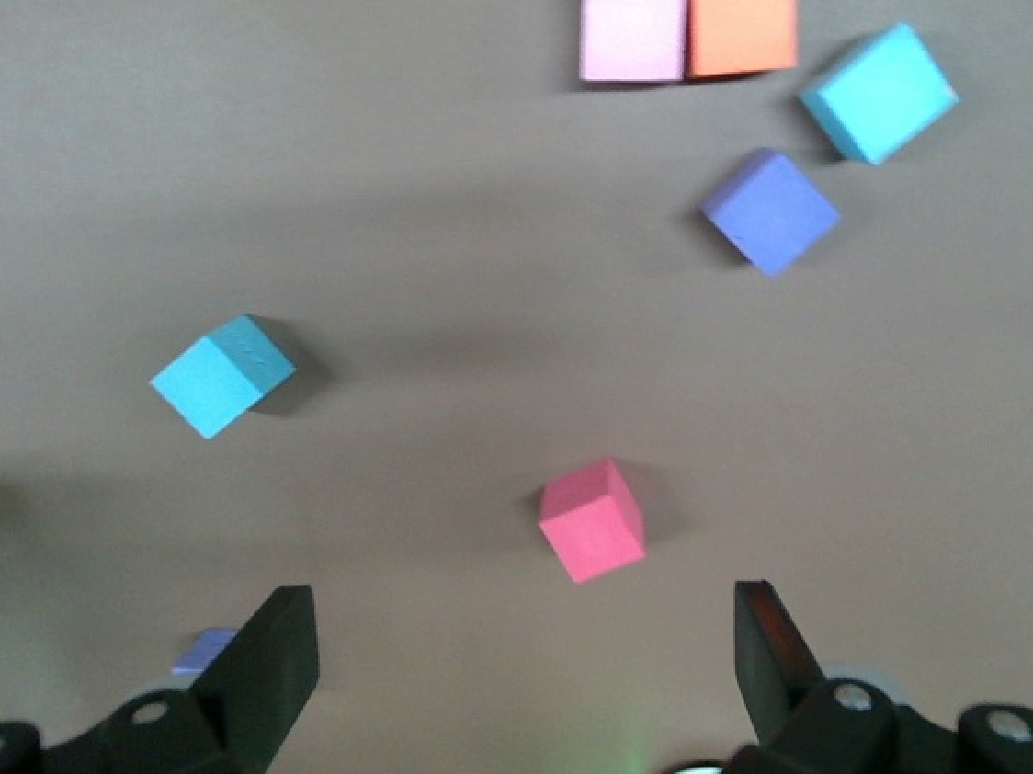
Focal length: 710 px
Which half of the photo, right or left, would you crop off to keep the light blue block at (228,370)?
right

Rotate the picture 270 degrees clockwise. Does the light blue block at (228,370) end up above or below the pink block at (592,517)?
below

